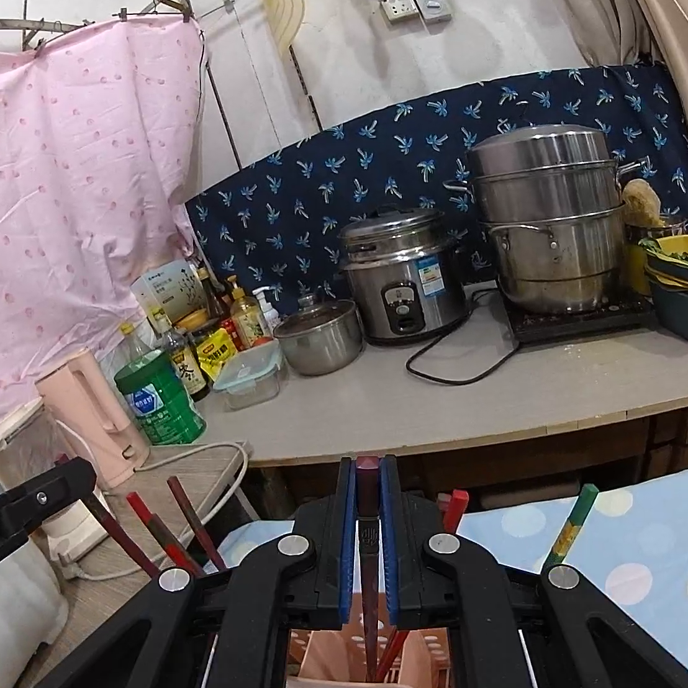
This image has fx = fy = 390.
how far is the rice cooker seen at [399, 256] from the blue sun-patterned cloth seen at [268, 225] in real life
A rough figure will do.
20 in
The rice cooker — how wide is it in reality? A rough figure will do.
9 in
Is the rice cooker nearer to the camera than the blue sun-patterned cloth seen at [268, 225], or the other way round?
the rice cooker
